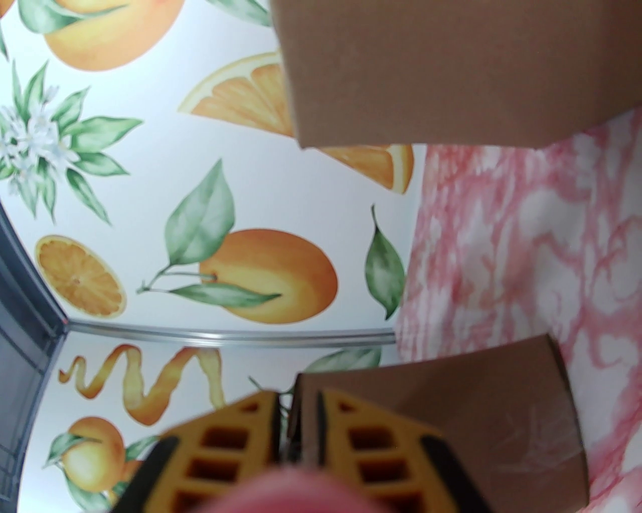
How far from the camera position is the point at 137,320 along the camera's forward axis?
2.581 ft

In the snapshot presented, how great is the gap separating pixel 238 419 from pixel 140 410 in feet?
2.51

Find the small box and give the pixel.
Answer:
(452, 411)

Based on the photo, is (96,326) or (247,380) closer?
(247,380)

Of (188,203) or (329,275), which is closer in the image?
(188,203)

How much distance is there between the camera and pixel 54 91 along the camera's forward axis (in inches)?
15.78

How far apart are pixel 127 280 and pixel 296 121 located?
2.276 feet

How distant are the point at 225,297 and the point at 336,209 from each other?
32.1 centimetres

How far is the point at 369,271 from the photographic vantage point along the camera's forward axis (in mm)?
638

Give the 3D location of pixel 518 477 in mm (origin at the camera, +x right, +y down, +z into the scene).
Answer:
(110, 119, 102)

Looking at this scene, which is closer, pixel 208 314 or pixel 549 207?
pixel 549 207

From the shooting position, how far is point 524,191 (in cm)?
20.3

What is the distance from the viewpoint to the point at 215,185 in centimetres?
52.7

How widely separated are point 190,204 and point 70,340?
0.66m

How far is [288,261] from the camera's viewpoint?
2.065 feet

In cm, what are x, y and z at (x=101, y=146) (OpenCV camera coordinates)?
(-34.3, -16.2, 47.8)

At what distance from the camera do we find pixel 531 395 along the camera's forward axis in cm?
13.3

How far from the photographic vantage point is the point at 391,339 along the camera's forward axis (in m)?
0.75
